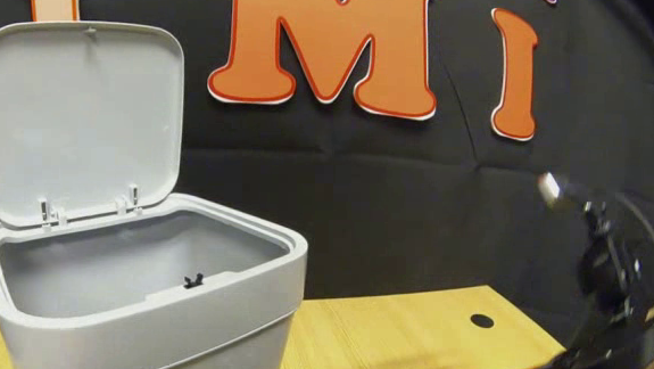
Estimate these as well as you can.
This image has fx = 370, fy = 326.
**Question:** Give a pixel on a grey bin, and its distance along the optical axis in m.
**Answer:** (147, 354), 0.153 metres

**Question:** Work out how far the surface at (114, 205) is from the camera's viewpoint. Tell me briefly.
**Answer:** The surface at (114, 205) is at a depth of 0.326 metres.

